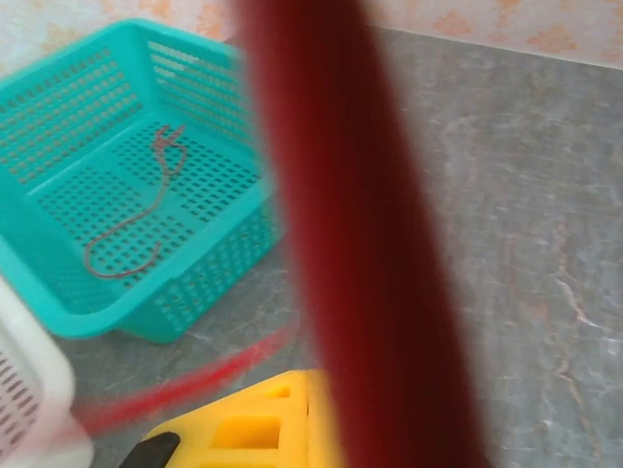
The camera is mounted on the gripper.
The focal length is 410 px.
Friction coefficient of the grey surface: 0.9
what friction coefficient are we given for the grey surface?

0.9

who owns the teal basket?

Can't tell who owns it from the photo.

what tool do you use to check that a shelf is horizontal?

a spirit level

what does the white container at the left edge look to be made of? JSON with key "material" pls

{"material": "plastic"}

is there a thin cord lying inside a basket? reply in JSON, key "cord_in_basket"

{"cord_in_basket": "yes"}

For this image, determine the depth of the teal basket at (x=67, y=301).

24.2 centimetres

Distance from camera: which is greater, the surface at (x=520, y=275) or the surface at (x=569, y=29)?

The surface at (x=569, y=29)

